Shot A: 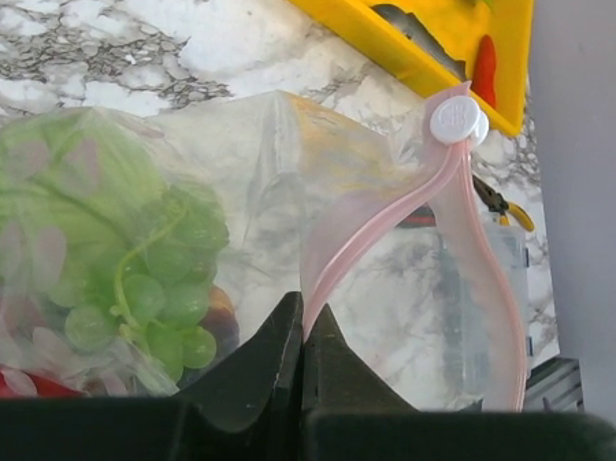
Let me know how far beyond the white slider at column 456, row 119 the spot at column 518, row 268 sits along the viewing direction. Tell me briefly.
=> The spot at column 518, row 268 is 548 mm farther back.
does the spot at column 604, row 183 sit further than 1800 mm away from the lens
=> Nope.
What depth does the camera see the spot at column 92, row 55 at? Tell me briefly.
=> Looks like 399 mm.
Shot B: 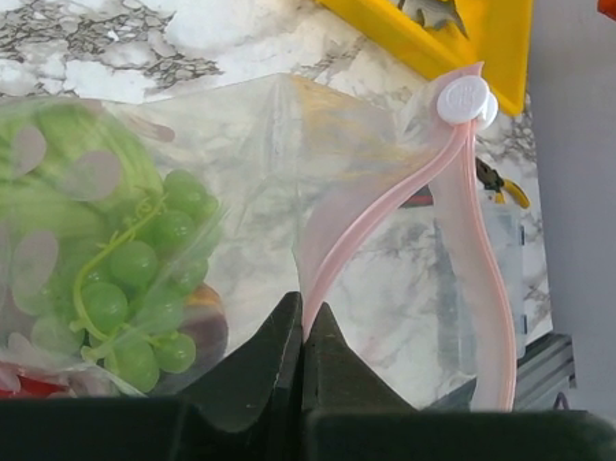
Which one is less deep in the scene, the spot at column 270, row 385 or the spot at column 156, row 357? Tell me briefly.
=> Pretty sure it's the spot at column 270, row 385.
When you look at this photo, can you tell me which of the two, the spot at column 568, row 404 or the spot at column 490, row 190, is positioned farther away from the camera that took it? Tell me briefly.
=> Farther: the spot at column 568, row 404
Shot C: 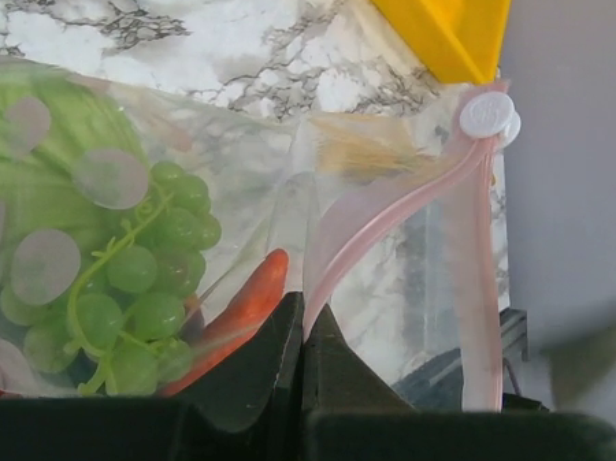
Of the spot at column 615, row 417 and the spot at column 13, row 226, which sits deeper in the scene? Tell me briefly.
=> Probably the spot at column 615, row 417.
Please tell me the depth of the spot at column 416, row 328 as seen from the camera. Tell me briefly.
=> I'd estimate 633 mm.
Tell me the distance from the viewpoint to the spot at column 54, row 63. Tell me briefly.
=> Looks like 339 mm.
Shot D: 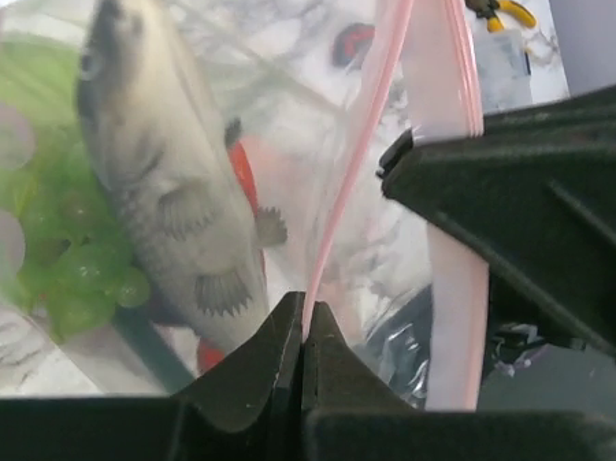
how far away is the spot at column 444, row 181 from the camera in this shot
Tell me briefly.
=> About 120 mm from the camera.
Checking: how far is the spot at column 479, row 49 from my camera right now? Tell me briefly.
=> I'd say 573 mm.
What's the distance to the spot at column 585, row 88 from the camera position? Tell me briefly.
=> Around 747 mm.
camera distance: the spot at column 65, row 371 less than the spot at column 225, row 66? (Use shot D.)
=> Yep.
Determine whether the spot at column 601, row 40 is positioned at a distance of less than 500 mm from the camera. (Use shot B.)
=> Nope.
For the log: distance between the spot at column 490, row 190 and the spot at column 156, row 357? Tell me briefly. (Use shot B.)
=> That's roughly 578 mm.
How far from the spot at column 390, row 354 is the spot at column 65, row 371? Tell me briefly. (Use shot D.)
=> Just about 313 mm.
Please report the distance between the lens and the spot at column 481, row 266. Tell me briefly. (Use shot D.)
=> Roughly 134 mm from the viewpoint.
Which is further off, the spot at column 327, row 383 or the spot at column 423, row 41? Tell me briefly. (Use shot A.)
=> It would be the spot at column 423, row 41.
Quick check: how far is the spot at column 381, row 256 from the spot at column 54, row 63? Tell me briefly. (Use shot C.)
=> ~376 mm
